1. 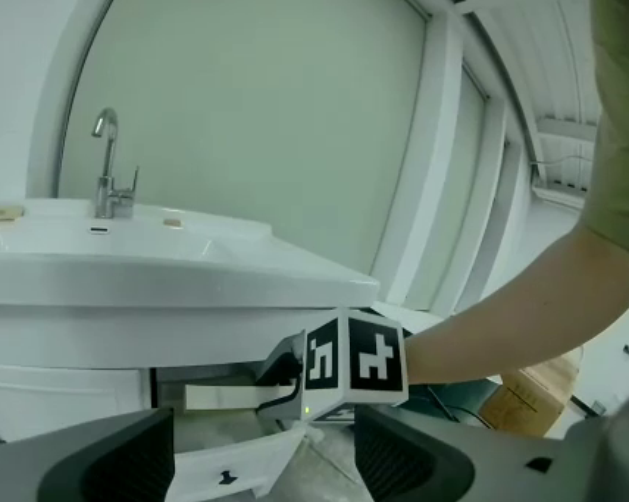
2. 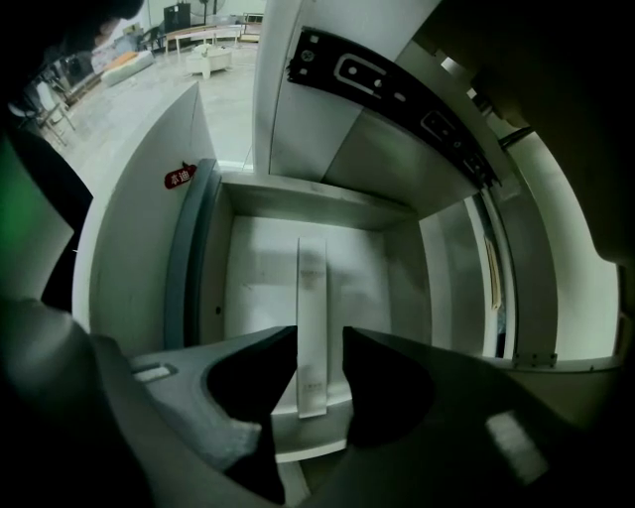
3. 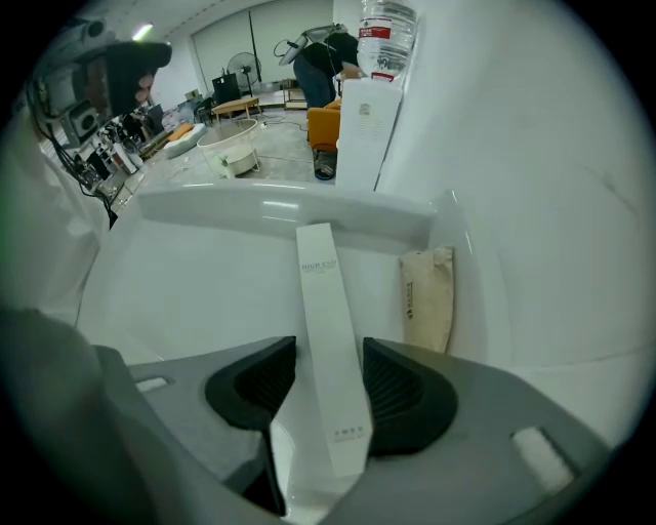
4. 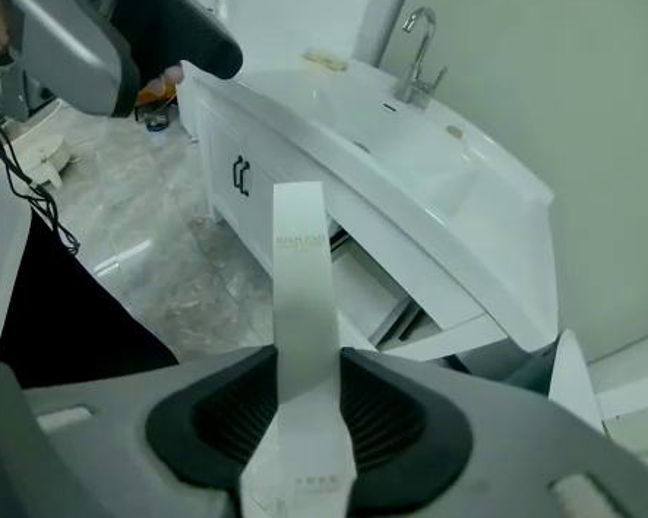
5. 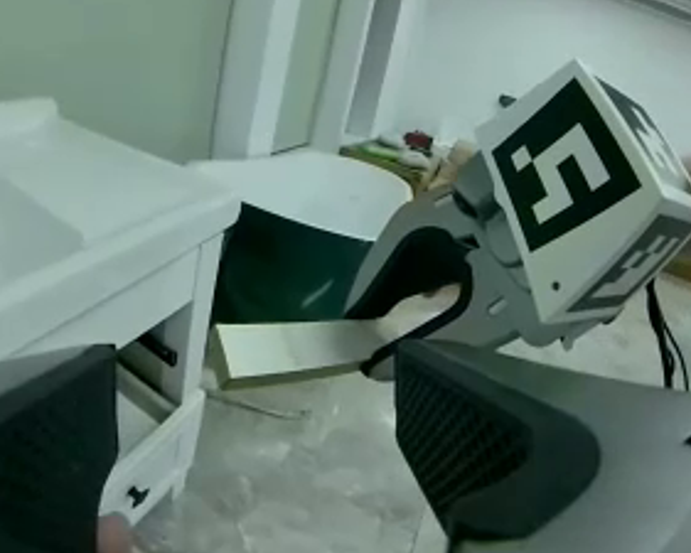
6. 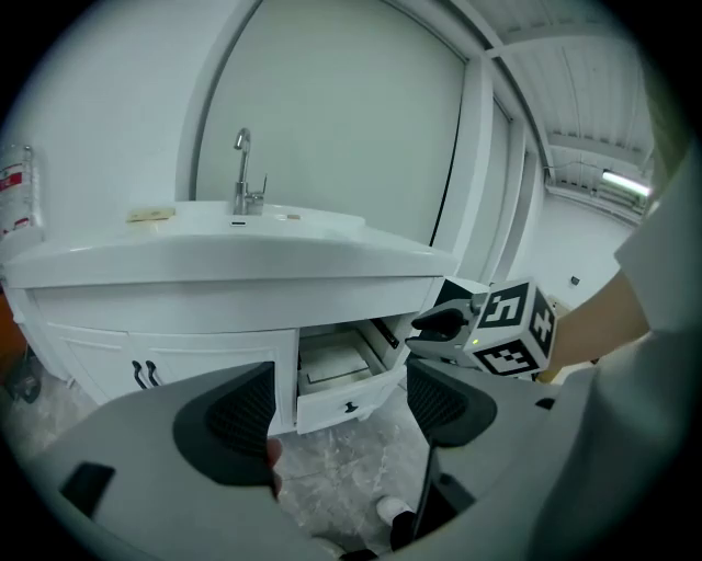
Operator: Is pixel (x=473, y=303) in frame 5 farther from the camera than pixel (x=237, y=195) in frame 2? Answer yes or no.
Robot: Yes
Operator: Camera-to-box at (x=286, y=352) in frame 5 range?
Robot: Roughly 19.8 cm
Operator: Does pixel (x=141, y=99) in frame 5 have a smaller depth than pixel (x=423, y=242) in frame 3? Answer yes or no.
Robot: No
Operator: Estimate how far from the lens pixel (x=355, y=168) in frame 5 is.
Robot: Roughly 178.4 cm
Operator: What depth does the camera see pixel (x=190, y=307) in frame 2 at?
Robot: Roughly 7.2 cm
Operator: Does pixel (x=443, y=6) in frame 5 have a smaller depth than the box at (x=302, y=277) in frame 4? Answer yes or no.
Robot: No
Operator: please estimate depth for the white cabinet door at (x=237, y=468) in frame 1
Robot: Roughly 26.9 cm
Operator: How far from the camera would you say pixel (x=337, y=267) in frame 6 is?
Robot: Roughly 22.1 cm
